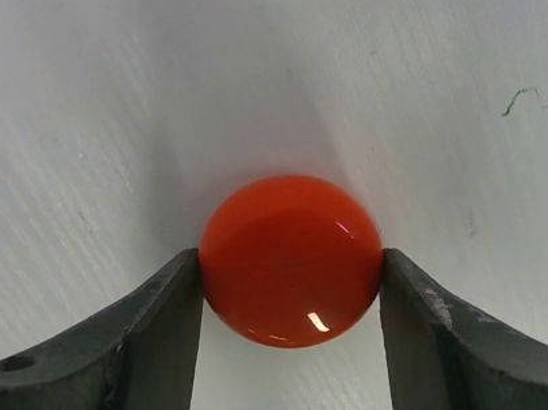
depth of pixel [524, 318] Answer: 16.1cm
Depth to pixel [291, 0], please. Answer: 12.4cm
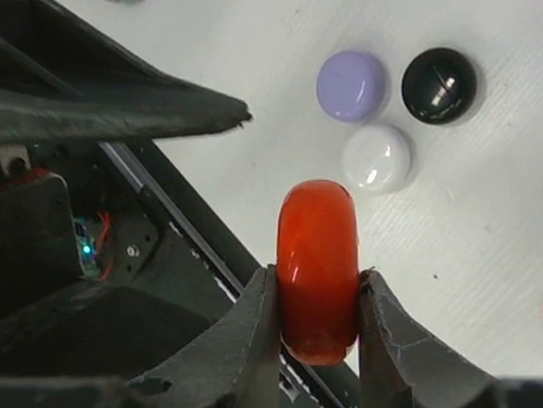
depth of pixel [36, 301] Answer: 18.9cm
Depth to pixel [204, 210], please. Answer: 49.6cm
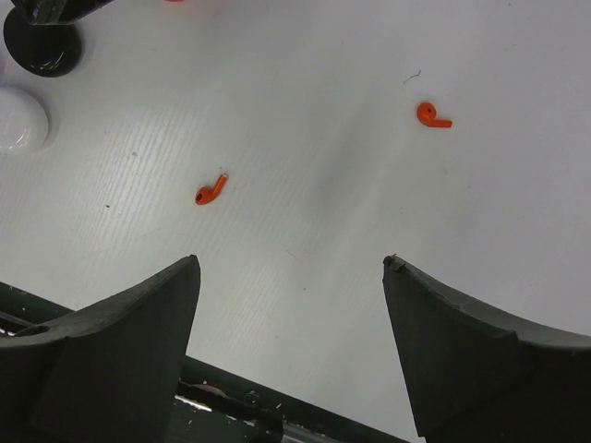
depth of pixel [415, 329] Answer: 11.2cm
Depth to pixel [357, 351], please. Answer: 34.2cm
